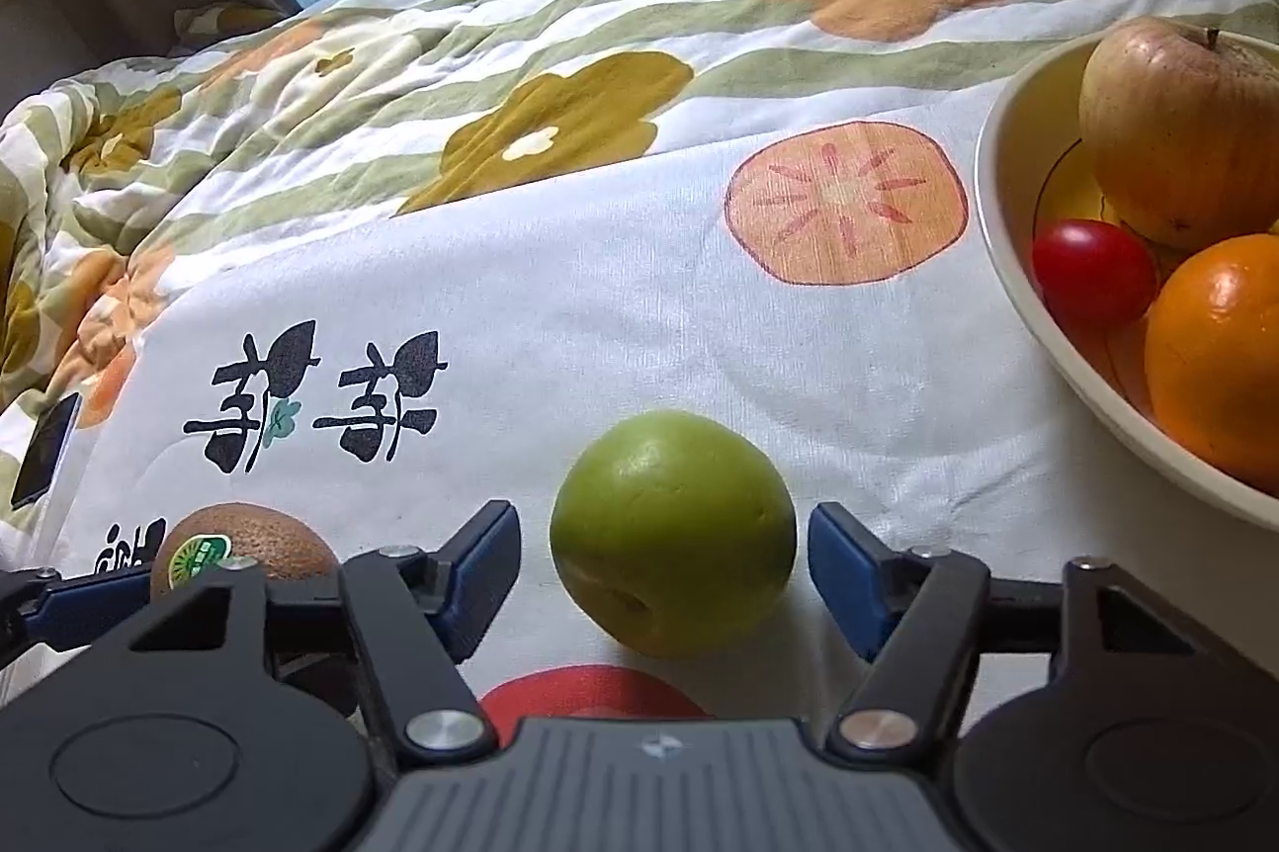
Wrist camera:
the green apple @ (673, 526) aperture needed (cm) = 4.5
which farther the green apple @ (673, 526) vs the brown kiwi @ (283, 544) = brown kiwi
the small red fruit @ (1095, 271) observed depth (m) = 0.165
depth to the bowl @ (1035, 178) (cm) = 20.4
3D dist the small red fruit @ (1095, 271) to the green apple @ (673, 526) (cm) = 12.9
